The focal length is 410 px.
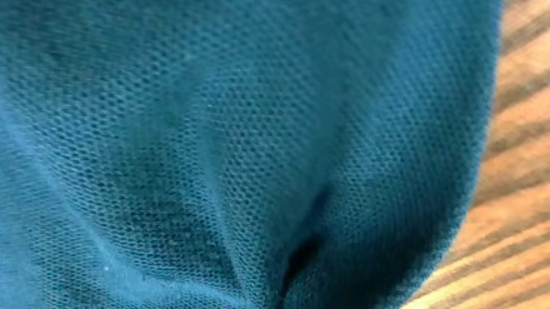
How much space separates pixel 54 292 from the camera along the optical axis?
0.102 metres

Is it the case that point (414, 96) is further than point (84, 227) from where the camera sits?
No

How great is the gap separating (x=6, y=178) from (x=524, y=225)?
0.103 m

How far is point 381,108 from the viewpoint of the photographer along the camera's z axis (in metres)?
0.064

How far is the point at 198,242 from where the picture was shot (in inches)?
3.33

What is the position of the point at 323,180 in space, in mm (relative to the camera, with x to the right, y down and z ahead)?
(9, 5, 72)

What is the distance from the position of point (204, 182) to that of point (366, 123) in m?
0.033

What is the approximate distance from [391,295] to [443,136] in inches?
1.24

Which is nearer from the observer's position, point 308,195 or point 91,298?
point 308,195

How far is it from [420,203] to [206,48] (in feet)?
0.143

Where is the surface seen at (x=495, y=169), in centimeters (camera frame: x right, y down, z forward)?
(3.9, 0.3, 6.7)

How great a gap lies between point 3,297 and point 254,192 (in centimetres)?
7.7

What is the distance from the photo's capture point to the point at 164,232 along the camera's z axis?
3.29 inches

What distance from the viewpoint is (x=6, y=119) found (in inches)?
3.03

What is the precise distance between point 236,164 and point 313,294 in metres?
0.030

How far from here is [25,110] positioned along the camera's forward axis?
0.241 feet

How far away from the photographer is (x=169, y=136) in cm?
7.5

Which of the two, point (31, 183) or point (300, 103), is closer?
point (300, 103)

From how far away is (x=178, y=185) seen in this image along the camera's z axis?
0.261 feet

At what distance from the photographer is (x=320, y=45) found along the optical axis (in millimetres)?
61

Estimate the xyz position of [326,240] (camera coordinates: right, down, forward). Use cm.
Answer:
(1.0, 1.7, 7.6)
